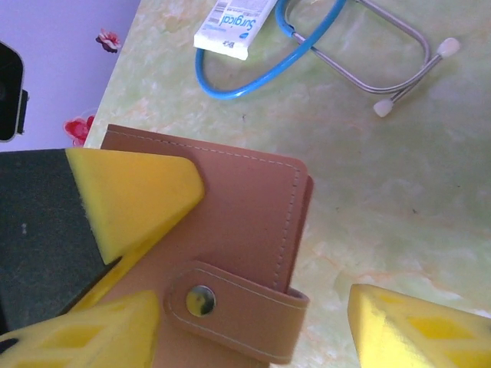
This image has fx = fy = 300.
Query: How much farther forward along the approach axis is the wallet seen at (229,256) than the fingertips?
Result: 0.9 cm.
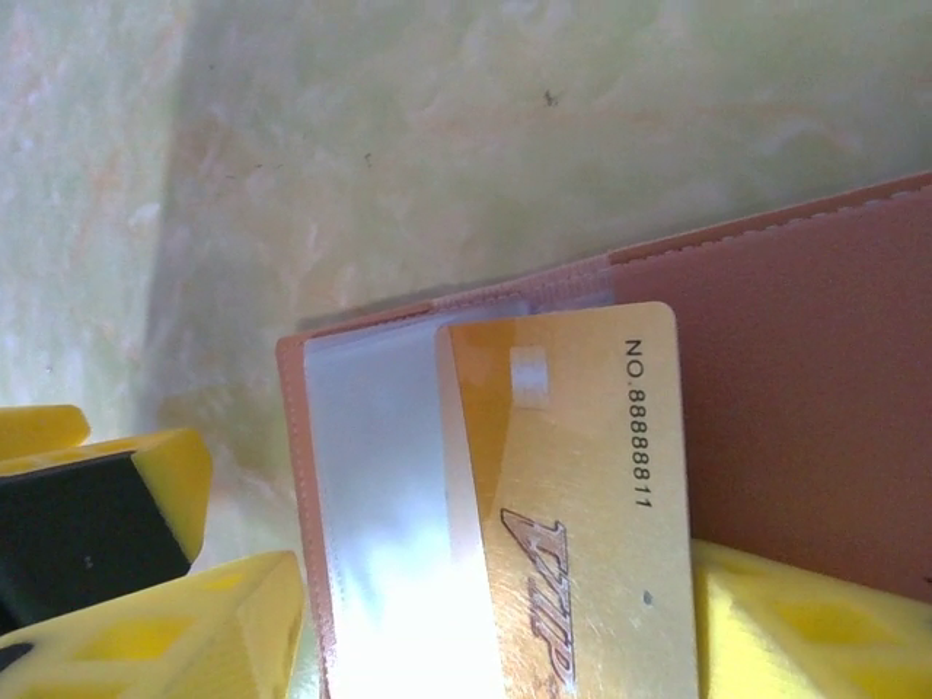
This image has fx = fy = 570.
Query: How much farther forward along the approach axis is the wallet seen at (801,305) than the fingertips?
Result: 0.7 cm.
